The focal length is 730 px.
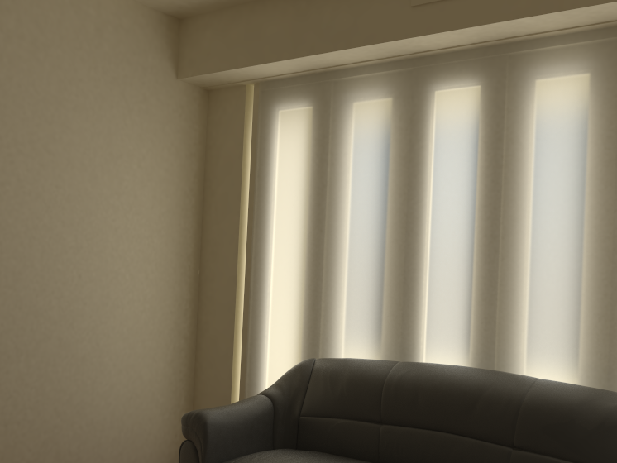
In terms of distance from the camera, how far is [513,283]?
372 centimetres

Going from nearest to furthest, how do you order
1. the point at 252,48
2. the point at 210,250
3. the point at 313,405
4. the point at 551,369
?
1. the point at 551,369
2. the point at 313,405
3. the point at 252,48
4. the point at 210,250

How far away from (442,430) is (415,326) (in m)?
0.73

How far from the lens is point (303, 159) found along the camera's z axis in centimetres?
458

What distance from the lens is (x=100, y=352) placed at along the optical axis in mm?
4387

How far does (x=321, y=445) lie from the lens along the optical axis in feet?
12.5

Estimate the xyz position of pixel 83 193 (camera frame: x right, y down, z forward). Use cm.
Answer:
(-132, -23, 430)

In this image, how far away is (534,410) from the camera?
3.21m

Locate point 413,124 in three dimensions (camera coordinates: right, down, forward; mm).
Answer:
(585, -598, 4135)

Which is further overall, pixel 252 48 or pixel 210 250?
pixel 210 250

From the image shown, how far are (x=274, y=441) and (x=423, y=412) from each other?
2.88ft

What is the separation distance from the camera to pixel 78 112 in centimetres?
428

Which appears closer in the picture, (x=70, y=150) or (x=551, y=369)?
(x=551, y=369)

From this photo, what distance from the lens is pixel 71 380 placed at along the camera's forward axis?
422cm

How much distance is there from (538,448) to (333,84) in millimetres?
2410

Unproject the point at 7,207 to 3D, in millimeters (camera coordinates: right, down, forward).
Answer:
(-1606, -130, 3908)

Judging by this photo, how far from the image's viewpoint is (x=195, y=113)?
504cm

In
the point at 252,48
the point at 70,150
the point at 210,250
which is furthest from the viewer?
the point at 210,250

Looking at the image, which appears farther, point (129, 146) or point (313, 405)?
point (129, 146)

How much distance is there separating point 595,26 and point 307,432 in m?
2.48

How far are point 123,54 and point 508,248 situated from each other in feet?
8.45

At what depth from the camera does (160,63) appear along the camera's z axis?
188 inches

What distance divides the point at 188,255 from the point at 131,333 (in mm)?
685
